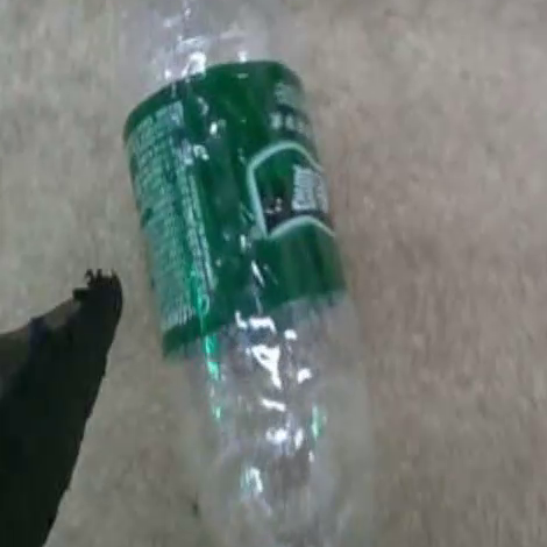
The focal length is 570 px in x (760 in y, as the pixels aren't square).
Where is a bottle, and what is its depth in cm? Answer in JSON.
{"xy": [258, 321], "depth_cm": 16.6}
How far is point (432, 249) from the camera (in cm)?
23.2
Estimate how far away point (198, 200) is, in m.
0.166
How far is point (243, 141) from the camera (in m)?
0.168
